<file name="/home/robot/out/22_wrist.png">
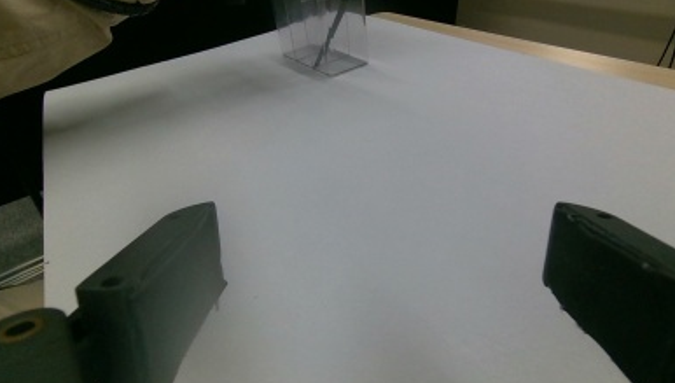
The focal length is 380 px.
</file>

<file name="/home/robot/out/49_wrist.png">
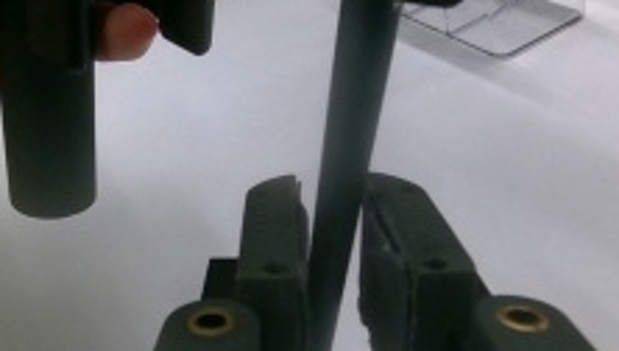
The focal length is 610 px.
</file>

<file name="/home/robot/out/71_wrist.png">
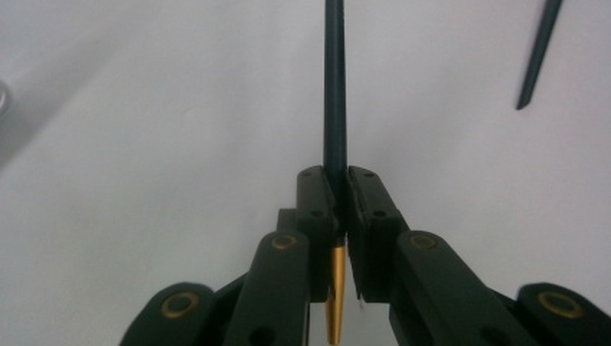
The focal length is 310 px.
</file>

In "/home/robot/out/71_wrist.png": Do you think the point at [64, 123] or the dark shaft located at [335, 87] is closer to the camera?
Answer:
The dark shaft located at [335, 87]
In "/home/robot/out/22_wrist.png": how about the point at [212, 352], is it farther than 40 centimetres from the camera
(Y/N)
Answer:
N
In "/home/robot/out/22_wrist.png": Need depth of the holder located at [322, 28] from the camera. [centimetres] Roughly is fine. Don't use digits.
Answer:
Forty-three centimetres
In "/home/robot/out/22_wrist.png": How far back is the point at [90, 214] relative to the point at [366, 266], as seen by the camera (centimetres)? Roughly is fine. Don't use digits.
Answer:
Seven centimetres
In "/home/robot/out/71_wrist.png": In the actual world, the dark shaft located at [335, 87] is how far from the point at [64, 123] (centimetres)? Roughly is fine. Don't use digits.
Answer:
Twelve centimetres
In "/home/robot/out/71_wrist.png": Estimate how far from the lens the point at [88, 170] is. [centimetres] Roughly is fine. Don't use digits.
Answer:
Thirteen centimetres
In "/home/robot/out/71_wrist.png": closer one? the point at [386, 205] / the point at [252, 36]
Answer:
The point at [386, 205]
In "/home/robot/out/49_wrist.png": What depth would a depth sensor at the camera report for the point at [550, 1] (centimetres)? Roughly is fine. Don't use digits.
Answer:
Thirty-one centimetres
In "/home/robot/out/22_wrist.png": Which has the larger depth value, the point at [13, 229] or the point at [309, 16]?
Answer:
The point at [13, 229]
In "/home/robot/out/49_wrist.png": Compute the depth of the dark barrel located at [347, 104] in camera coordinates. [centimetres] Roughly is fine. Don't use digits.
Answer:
Eight centimetres
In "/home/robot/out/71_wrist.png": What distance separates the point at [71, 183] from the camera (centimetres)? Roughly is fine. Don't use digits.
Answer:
Thirteen centimetres
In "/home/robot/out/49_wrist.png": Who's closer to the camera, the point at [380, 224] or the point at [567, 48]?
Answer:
The point at [380, 224]
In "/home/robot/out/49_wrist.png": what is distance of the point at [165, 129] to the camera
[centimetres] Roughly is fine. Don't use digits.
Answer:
Thirty-four centimetres
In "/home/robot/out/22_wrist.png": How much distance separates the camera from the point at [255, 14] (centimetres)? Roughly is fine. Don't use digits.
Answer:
One hundred two centimetres
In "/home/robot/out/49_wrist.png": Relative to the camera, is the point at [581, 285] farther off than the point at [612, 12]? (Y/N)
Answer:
N
